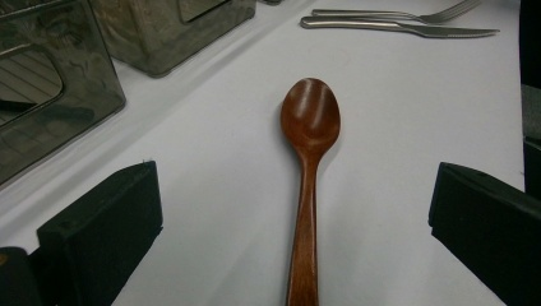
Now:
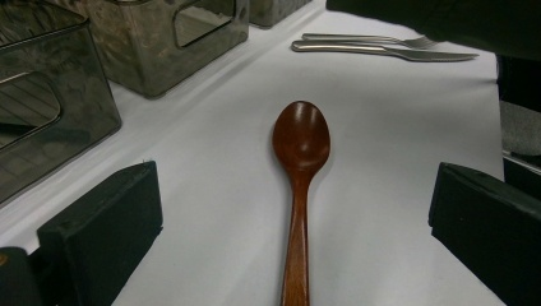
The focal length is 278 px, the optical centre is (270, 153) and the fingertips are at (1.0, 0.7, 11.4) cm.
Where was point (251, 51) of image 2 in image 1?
[259, 28]
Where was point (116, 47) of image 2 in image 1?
[118, 22]
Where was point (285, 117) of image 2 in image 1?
[293, 96]
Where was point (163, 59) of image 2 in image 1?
[167, 35]
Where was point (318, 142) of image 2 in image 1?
[328, 121]
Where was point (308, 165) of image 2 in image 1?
[317, 143]
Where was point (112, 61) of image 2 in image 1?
[115, 37]
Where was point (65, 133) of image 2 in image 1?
[68, 111]
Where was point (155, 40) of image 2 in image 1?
[158, 15]
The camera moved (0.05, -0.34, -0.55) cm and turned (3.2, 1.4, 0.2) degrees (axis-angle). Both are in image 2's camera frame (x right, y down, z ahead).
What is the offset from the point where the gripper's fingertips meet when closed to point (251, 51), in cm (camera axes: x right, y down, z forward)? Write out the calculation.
Same point in image 1: (259, 28)
Lens distortion: small
With the camera's turn undone = (259, 28) rotated by (-3.2, -1.4, -0.2) degrees = (252, 46)
Parallax in y = 46 - 51 = -5 px, too small to triangulate
Estimated depth ~ 29.9 cm
Right of the camera = (x - centre x) * depth / focal length = (251 - 270) * 29.9 / 278 = -2.0 cm
Down from the camera = (y - centre y) * depth / focal length = (51 - 153) * 29.9 / 278 = -11.0 cm
Offset = (right, down, depth) - fingertips = (-2.0, -11.0, 29.9) - (1.0, 0.7, 11.4) = (-3.0, -11.7, 18.5) cm
Between the fingers? no
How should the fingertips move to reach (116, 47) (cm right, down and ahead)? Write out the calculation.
Same point in image 1: (118, 22)
Lens distortion: small
With the camera's turn undone = (118, 22) rotated by (-3.2, -1.4, -0.2) degrees = (112, 39)
Parallax in y = 39 - 47 = -8 px, too small to triangulate
Estimated depth ~ 20.9 cm
Right of the camera = (x - centre x) * depth / focal length = (116 - 270) * 20.9 / 278 = -11.6 cm
Down from the camera = (y - centre y) * depth / focal length = (47 - 153) * 20.9 / 278 = -8.0 cm
Offset = (right, down, depth) - fingertips = (-11.6, -8.0, 20.9) - (1.0, 0.7, 11.4) = (-12.6, -8.7, 9.5) cm
Between the fingers? no
